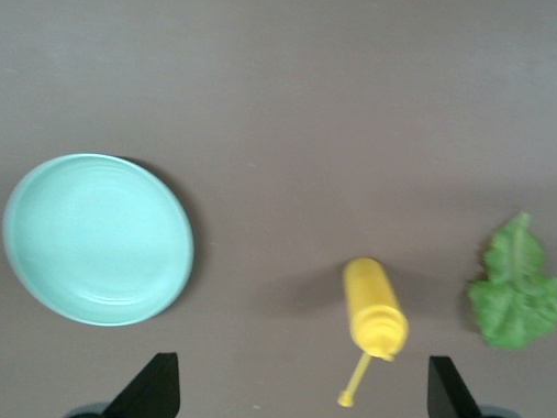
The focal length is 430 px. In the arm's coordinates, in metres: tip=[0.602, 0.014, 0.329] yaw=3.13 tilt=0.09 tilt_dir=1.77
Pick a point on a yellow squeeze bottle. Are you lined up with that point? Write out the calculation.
Yellow squeeze bottle: pixel (378, 321)
Where the gripper would land: (318, 205)
Gap right in the picture ≈ 0.052 m
Gap up in the picture ≈ -0.075 m
Picture right, in the arm's axes = (cos(yaw), sin(yaw)) = (cos(3.13), sin(3.13)) = (-1.000, 0.012)
Picture up, in the arm's axes = (-sin(yaw), cos(yaw)) = (-0.012, -1.000)
Move = gap right * picture right + gap up * picture up = 0.052 * (-1.000, 0.012) + (-0.075) * (-0.012, -1.000) = (-0.051, 0.076) m
Target = tip + move = (0.602, 0.014) + (-0.051, 0.076) = (0.551, 0.090) m
Length of the move = sqrt((-0.051)^2 + 0.076^2) = 0.092 m
Lined up (within 0.02 m)? 0.092 >= 0.02, so no
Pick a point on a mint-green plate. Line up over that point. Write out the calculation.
Mint-green plate: pixel (99, 241)
Where the gripper would land: (318, 205)
Gap right in the picture ≈ -0.252 m
Gap up in the picture ≈ -0.037 m
Picture right, in the arm's axes = (cos(yaw), sin(yaw)) = (cos(3.13), sin(3.13)) = (-1.000, 0.012)
Picture up, in the arm's axes = (-sin(yaw), cos(yaw)) = (-0.012, -1.000)
Move = gap right * picture right + gap up * picture up = -0.252 * (-1.000, 0.012) + (-0.037) * (-0.012, -1.000) = (0.252, 0.034) m
Target = tip + move = (0.602, 0.014) + (0.252, 0.034) = (0.854, 0.048) m
Length of the move = sqrt(0.252^2 + 0.034^2) = 0.254 m
Lined up before the move (within 0.02 m)? 0.254 >= 0.02, so no
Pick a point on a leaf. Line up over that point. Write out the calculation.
Leaf: pixel (520, 305)
Where the gripper would land: (318, 205)
Gap right in the picture ≈ 0.242 m
Gap up in the picture ≈ -0.125 m
Picture right, in the arm's axes = (cos(yaw), sin(yaw)) = (cos(3.13), sin(3.13)) = (-1.000, 0.012)
Picture up, in the arm's axes = (-sin(yaw), cos(yaw)) = (-0.012, -1.000)
Move = gap right * picture right + gap up * picture up = 0.242 * (-1.000, 0.012) + (-0.125) * (-0.012, -1.000) = (-0.240, 0.128) m
Target = tip + move = (0.602, 0.014) + (-0.240, 0.128) = (0.362, 0.142) m
Length of the move = sqrt((-0.240)^2 + 0.128^2) = 0.272 m
Lined up before the move (within 0.02 m)? 0.272 >= 0.02, so no
